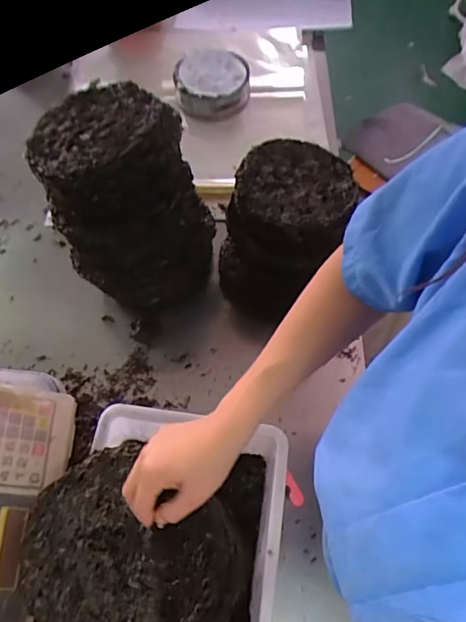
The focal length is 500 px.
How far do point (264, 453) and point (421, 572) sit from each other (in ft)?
1.796

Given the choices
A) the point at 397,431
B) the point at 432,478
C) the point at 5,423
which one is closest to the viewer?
the point at 432,478

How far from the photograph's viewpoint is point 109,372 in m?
0.890

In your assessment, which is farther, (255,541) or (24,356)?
(24,356)

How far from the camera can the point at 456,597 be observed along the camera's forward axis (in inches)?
9.25

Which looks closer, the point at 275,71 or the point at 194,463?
the point at 194,463

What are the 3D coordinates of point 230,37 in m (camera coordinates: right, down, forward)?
(-0.007, -0.686, 1.246)

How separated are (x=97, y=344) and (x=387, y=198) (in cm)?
64.6

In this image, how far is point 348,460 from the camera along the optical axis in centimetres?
35.6

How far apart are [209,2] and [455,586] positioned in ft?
4.700

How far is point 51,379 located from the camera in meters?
0.727

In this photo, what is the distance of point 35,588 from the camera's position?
502 millimetres

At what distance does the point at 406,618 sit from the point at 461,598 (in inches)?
1.51

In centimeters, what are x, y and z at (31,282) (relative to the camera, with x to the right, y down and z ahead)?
(-39.8, -5.7, 98.5)

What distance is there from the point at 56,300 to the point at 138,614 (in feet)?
2.036

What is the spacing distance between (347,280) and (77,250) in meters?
0.464

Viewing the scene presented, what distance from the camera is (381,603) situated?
276 mm

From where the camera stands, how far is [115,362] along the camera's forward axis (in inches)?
35.37

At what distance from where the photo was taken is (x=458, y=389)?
0.262 meters

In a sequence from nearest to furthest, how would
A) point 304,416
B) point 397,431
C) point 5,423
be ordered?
point 397,431 < point 5,423 < point 304,416

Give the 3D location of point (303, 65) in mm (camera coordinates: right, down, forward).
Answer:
(172, -597, 1210)

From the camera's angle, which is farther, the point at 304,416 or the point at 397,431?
the point at 304,416

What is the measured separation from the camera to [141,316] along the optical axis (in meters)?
0.915
